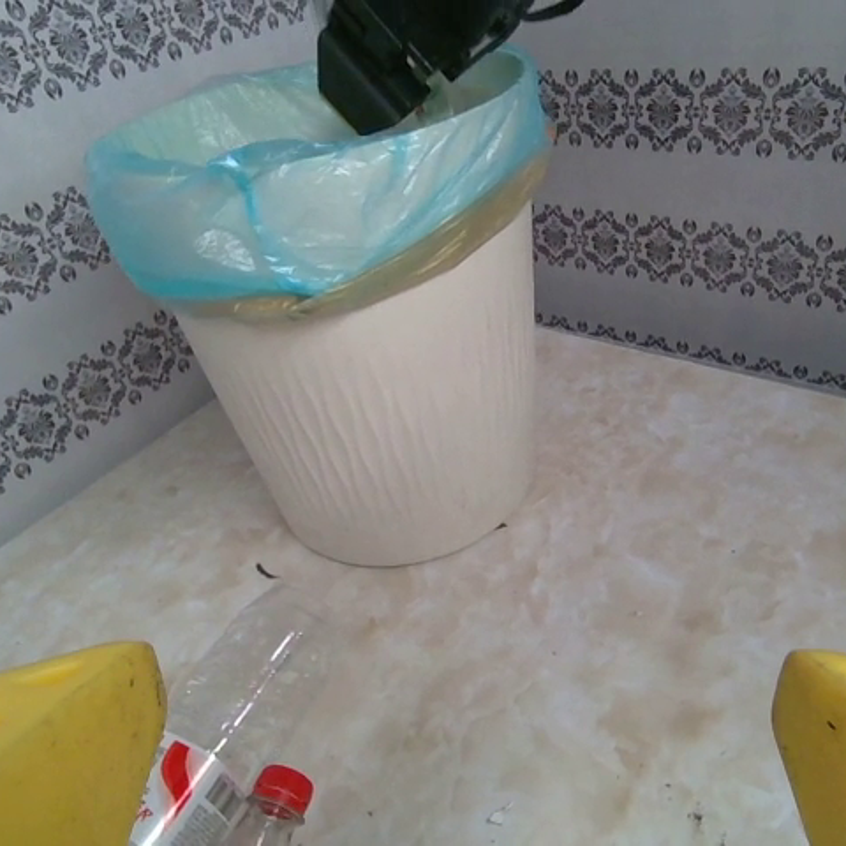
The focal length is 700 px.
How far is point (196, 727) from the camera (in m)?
0.429
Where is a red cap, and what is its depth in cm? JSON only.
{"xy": [281, 785], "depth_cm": 34.9}
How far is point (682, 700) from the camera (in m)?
0.398
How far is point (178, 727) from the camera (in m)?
0.430
